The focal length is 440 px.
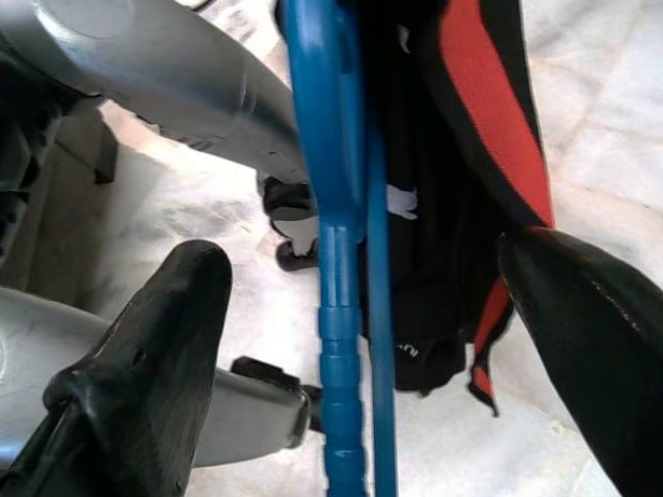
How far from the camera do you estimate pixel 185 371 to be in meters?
0.072

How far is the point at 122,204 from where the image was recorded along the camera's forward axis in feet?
2.944

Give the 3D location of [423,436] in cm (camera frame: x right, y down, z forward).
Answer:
(13.7, 27.9, 64.8)

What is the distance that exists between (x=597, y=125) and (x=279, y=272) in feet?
2.117

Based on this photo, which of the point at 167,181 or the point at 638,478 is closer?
the point at 638,478

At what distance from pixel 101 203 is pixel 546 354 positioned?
0.964 metres

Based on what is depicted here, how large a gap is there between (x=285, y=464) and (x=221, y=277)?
2.186ft

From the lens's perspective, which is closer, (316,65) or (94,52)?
(316,65)

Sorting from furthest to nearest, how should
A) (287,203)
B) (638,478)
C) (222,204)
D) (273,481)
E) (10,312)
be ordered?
(222,204), (273,481), (287,203), (10,312), (638,478)

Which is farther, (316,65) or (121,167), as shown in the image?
(121,167)

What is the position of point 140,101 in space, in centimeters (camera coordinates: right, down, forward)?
(-12.4, -9.6, 27.7)

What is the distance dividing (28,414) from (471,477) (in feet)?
1.908

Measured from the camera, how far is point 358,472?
13.7 centimetres

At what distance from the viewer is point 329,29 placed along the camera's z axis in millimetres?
93

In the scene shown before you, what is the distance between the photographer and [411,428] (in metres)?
0.655

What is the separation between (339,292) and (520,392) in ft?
2.013

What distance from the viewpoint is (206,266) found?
0.296 feet

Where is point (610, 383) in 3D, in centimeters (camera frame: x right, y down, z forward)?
(4.5, 2.2, 7.1)

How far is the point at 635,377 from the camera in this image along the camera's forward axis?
6.6 cm

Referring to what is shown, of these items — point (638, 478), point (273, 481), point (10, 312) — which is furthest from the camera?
point (273, 481)

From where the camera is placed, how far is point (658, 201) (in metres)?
0.722

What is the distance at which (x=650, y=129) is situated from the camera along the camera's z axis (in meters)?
0.773

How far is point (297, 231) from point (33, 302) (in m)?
0.333
